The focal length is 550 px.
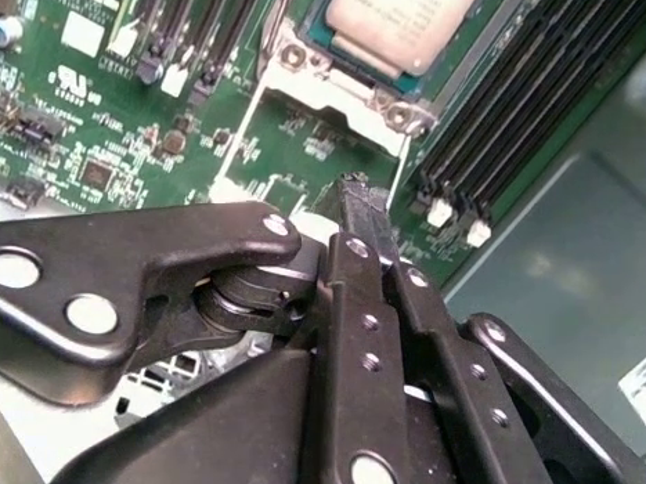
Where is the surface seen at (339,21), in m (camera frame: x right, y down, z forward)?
(0.006, -0.077, 0.192)

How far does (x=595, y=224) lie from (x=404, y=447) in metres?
0.156

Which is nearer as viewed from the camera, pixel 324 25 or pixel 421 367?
pixel 421 367

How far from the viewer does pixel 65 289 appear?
0.230ft

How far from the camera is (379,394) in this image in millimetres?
78

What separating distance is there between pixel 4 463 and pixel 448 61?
7.57 inches

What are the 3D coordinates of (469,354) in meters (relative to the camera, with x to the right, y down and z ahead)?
(0.027, 0.021, 0.101)

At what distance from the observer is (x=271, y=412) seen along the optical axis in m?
0.073

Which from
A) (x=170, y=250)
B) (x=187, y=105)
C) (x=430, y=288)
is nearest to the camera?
(x=170, y=250)

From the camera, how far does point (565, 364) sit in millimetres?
180

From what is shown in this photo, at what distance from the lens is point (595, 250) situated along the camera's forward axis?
0.624 feet

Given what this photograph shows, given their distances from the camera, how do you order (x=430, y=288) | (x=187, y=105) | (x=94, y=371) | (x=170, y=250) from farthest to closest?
(x=187, y=105) > (x=430, y=288) > (x=170, y=250) > (x=94, y=371)

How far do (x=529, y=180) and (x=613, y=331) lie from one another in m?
0.085

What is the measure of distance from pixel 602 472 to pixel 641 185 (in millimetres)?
122

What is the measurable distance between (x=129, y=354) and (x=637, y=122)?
19.8cm

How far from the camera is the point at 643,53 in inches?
8.24

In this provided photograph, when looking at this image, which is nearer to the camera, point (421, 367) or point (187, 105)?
point (421, 367)

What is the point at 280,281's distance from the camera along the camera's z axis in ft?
0.361

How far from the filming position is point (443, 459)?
8.2cm

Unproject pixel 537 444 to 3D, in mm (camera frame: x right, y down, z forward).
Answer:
(42, 39, 106)

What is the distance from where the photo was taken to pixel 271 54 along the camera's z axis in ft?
0.656

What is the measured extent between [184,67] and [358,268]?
4.72 inches
